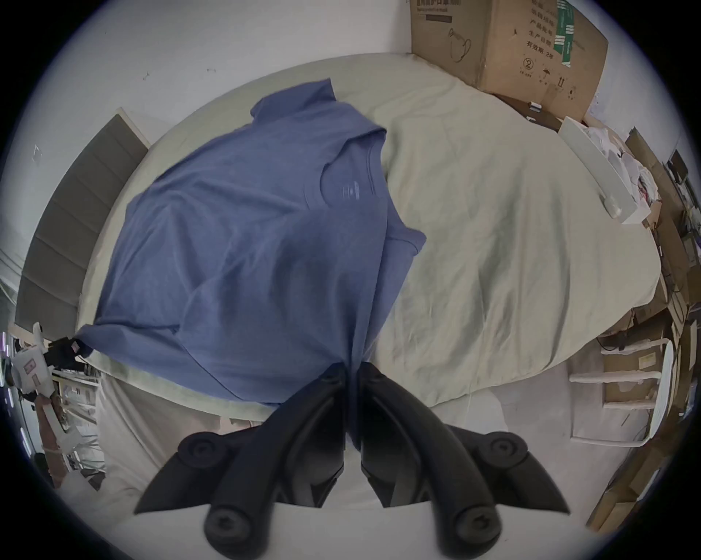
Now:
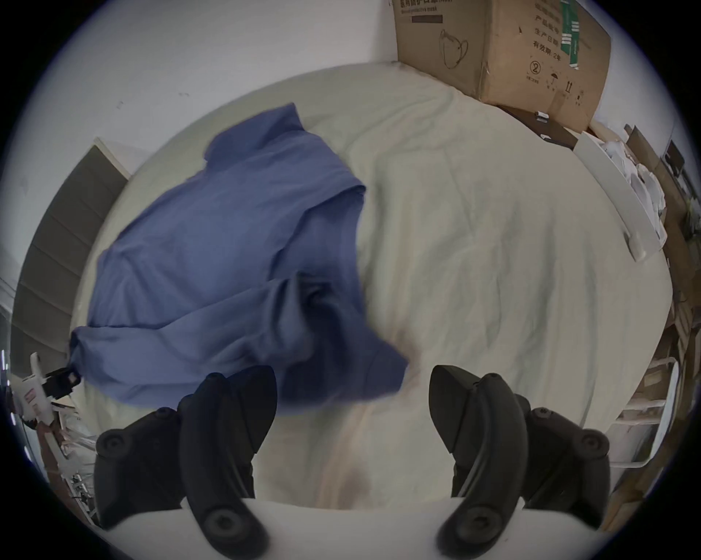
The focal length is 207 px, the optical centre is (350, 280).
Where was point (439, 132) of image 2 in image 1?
[439, 107]
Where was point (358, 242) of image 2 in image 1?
[381, 159]
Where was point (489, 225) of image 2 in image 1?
[469, 159]
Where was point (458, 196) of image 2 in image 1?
[448, 142]
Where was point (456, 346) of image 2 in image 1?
[446, 213]
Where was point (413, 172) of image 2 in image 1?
[418, 128]
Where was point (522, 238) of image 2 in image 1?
[494, 169]
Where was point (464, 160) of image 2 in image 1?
[455, 125]
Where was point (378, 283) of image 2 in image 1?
[394, 178]
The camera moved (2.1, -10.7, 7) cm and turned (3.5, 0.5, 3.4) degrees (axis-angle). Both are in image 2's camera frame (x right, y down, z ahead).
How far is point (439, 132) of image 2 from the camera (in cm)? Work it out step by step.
In image 1: (439, 107)
Lens distortion: too large to triangulate
Depth by eye: about 22.2 cm
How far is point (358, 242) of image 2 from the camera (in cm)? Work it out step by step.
In image 1: (381, 159)
Lens distortion: too large to triangulate
Depth by eye: about 16.4 cm
